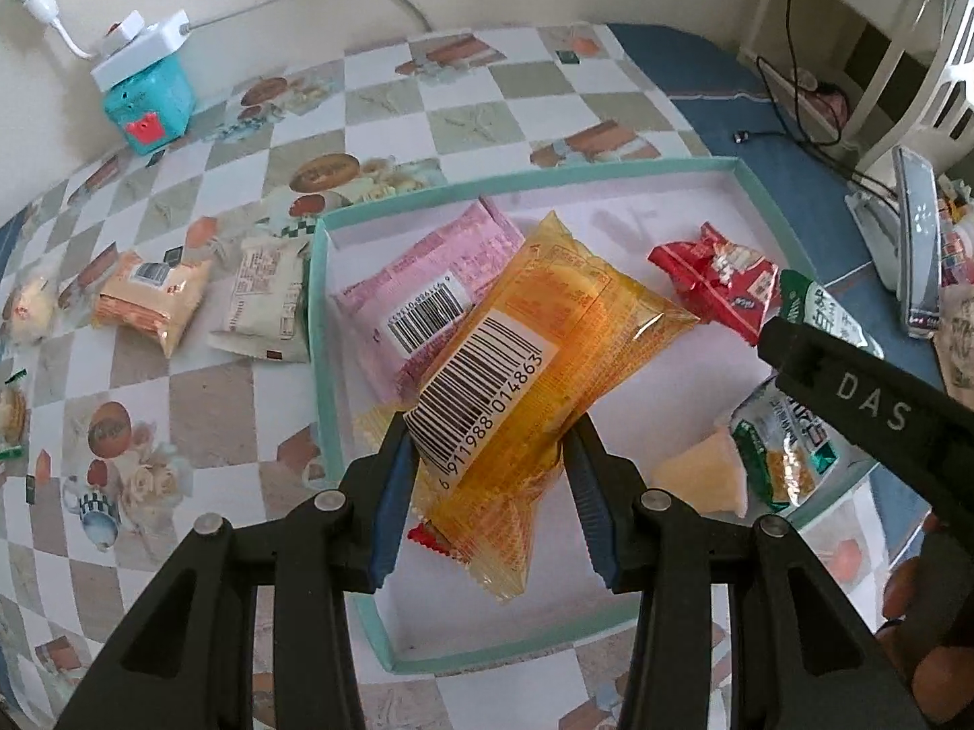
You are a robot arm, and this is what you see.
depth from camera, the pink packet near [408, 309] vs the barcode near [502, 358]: farther
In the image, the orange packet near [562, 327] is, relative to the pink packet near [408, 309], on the right.
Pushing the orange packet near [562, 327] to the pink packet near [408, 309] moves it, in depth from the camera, farther
